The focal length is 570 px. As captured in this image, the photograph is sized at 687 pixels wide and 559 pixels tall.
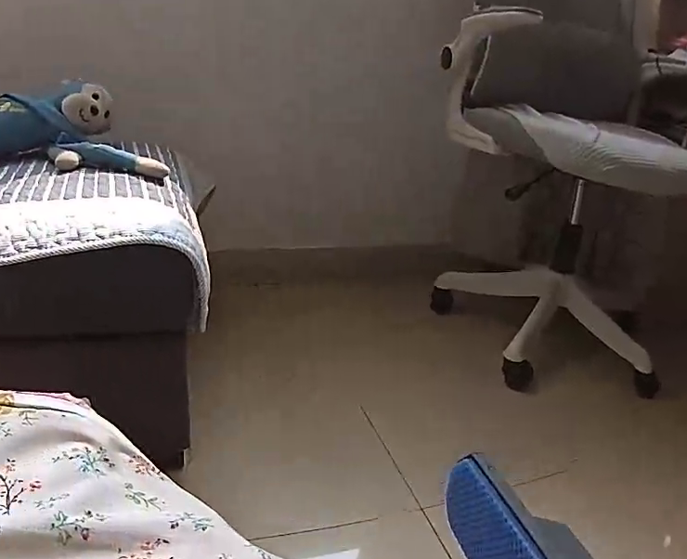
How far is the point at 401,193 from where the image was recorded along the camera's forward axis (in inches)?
55.68

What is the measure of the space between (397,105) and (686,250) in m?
0.867

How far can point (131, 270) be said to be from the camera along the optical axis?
59.5cm

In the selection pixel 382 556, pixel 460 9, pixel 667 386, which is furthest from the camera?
pixel 460 9

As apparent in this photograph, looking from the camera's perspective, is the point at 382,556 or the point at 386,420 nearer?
the point at 382,556

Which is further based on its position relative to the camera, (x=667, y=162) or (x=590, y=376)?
(x=590, y=376)

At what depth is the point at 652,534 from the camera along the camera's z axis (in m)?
0.736

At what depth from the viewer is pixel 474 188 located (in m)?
1.417

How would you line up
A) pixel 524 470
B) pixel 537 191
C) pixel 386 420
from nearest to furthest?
pixel 524 470
pixel 386 420
pixel 537 191

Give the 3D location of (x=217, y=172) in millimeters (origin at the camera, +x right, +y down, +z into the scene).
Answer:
(-273, -239, 1233)

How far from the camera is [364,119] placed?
130.2 centimetres

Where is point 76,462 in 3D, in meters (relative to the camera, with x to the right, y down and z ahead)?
(-0.208, 0.147, 0.405)

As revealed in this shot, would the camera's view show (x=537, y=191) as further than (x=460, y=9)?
Yes

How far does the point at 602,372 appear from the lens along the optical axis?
3.788 feet

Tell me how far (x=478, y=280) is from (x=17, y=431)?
1.077 m

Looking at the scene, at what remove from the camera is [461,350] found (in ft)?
3.854

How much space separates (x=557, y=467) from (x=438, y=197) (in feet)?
2.569

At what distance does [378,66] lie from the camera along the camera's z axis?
49.65 inches

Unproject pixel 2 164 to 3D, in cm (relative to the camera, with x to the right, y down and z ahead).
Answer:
(-52.3, -18.8, 76.9)

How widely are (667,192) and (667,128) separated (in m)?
0.483

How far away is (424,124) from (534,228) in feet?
1.266

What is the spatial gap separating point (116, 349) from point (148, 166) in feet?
0.878

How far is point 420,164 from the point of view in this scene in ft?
4.594
